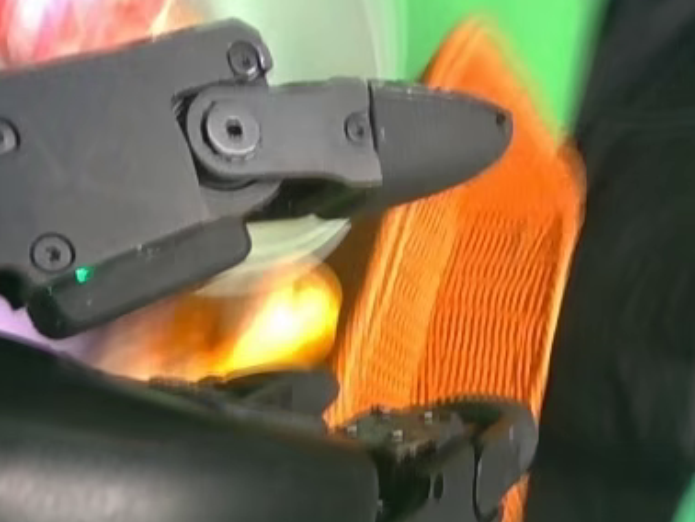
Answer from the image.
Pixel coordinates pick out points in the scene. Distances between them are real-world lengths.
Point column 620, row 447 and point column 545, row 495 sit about 10.5 cm from each other.
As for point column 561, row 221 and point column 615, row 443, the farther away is point column 615, row 443.
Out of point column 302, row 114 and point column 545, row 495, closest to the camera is point column 302, row 114.
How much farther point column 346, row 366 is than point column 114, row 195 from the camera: 22.8 cm.
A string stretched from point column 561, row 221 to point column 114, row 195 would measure 46.7 cm.
